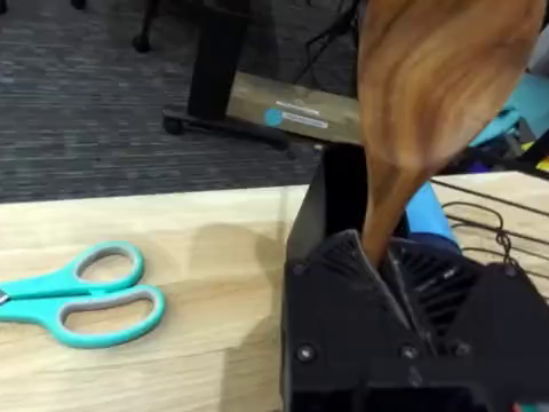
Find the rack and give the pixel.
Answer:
[512, 246]

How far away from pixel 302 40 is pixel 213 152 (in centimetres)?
131.6

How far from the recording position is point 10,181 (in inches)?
55.74

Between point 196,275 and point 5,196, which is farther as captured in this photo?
point 5,196

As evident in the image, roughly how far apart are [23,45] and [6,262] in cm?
198.3

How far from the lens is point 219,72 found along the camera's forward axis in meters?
1.556

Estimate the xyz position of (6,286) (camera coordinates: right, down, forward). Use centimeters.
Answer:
(-17.5, 5.3, 27.3)

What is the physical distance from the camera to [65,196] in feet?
4.733

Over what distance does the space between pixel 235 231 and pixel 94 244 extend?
11.2cm

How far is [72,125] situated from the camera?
165.9 centimetres

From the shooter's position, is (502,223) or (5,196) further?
(5,196)

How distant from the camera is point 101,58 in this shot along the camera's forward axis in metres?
1.976

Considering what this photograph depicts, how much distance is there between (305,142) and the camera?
202.1 centimetres

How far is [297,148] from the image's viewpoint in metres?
1.976

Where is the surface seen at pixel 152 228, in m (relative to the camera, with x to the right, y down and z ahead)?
(-0.100, 0.018, 0.342)

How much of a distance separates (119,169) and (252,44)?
1304 mm

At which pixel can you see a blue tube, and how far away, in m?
[429, 220], 0.312 m

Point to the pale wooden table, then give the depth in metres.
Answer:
[146,229], 0.339 metres

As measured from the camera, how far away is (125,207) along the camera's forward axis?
34.6 centimetres

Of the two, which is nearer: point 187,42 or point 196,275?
point 196,275

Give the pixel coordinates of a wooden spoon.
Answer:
[432,104]
